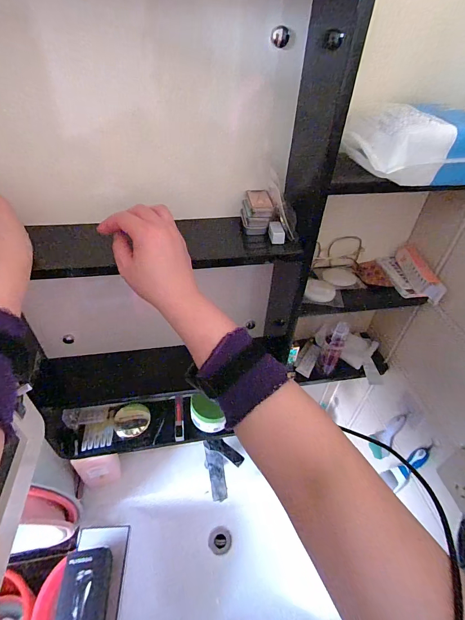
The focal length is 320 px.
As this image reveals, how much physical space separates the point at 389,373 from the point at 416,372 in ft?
0.261

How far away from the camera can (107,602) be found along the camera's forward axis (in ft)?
2.242

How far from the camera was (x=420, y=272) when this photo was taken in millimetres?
497

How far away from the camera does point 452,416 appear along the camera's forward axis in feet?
1.625

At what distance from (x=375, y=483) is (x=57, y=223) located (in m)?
0.492

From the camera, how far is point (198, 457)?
38.99 inches

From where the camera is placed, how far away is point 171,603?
0.803m

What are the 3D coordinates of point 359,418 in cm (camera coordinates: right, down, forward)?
(30.0, 25.6, 75.8)

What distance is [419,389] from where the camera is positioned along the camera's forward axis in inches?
22.33

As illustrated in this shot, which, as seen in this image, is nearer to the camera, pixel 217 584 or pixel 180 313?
pixel 180 313

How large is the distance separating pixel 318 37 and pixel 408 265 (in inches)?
13.57

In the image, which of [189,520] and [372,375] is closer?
[372,375]

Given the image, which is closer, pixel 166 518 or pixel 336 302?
pixel 336 302

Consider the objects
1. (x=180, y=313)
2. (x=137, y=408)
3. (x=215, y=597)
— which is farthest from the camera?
(x=215, y=597)

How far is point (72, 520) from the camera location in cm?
77.1

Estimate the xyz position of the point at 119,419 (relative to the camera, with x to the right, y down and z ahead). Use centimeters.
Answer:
(-24.7, 23.9, 69.6)

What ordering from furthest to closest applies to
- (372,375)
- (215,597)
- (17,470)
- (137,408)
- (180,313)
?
(215,597) > (137,408) > (372,375) > (17,470) > (180,313)

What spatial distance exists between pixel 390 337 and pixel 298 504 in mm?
441

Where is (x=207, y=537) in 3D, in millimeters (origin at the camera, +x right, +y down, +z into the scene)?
(-71, 649, 912)

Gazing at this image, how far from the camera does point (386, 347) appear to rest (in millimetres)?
647

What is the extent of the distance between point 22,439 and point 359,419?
0.678 metres

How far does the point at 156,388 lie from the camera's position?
72.6 centimetres

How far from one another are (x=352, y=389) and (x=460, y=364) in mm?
354
